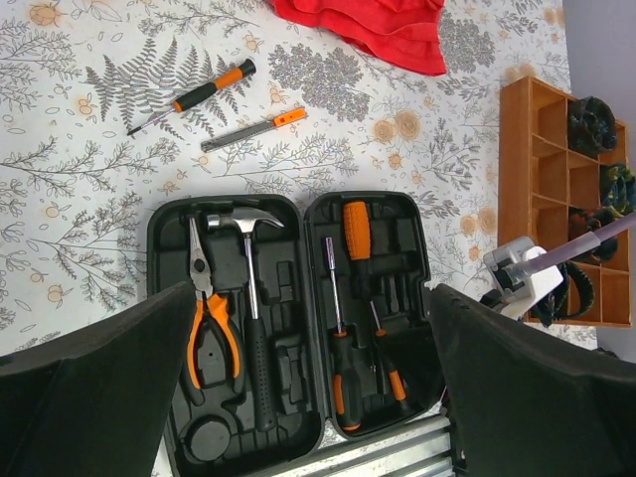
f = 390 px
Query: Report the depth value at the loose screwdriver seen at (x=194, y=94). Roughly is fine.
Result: 365 mm
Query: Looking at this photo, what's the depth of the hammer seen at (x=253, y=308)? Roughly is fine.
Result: 365 mm
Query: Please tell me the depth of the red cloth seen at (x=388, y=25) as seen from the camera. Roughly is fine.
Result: 478 mm
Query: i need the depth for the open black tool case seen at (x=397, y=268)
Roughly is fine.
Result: 455 mm
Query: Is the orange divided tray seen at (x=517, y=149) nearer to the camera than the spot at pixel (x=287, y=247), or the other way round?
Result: The spot at pixel (x=287, y=247)
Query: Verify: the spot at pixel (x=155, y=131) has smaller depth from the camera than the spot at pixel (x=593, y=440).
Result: Nope
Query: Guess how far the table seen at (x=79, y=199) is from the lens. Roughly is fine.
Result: 326 mm
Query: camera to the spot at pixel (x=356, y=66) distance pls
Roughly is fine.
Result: 466 mm
